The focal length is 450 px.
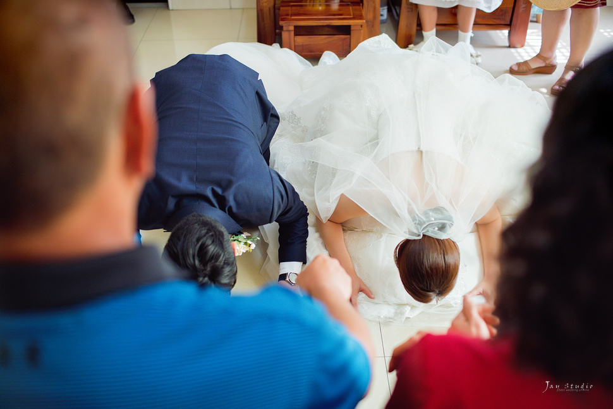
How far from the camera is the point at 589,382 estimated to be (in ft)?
1.52

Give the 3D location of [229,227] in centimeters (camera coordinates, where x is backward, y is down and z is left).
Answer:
(-139, 7, 23)

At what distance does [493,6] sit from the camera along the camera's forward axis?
2.75 m

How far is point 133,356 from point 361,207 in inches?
46.8

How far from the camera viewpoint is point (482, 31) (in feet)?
10.9

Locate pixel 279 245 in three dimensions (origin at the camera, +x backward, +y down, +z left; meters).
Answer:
(-1.73, 0.16, 0.10)

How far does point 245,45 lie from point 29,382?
8.09 ft

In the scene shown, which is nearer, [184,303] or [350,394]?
[184,303]

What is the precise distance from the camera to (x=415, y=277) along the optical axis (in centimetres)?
131

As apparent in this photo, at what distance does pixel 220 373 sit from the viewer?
0.47 metres

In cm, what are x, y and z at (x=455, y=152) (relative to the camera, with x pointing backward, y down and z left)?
(-164, -19, -54)

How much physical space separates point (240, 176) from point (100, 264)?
0.95 meters

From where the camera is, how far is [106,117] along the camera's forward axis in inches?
15.8

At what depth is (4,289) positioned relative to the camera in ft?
1.33

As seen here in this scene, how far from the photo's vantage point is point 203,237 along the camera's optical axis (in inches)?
41.6

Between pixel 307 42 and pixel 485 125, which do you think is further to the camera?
pixel 307 42

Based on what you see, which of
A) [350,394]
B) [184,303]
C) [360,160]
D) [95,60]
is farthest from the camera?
[360,160]

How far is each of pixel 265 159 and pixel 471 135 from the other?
2.78 feet

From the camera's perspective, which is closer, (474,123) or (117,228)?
(117,228)

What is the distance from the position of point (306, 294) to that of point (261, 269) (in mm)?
1066

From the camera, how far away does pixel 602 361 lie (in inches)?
17.3

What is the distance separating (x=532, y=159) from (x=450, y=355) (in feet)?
4.67

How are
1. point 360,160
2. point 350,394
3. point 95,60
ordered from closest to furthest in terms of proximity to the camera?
point 95,60 < point 350,394 < point 360,160
